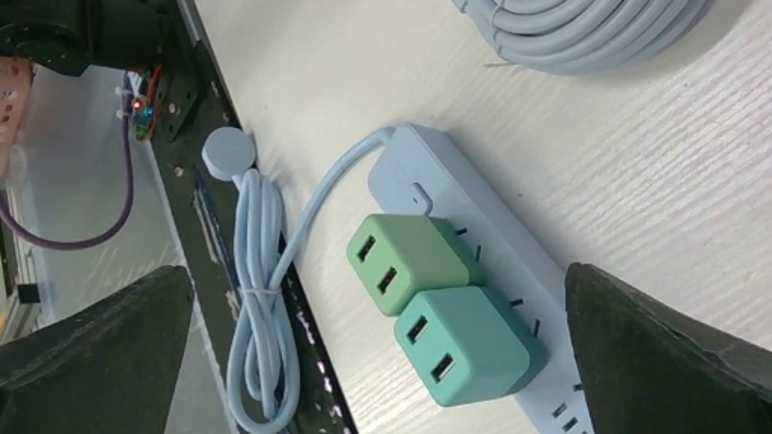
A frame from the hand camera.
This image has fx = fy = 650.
Q: Would turning the camera left reduce the error in centring the light-blue power strip?
A: no
Q: With x increasing toward the image's left edge, which of the green plug located at column 413, row 265 or the light-blue power strip has the smaller x?
A: the light-blue power strip
Q: Zoomed in at the bottom of this image and scrolling up, which of the green plug located at column 413, row 265 or the light-blue power strip comes into view first?
A: the light-blue power strip
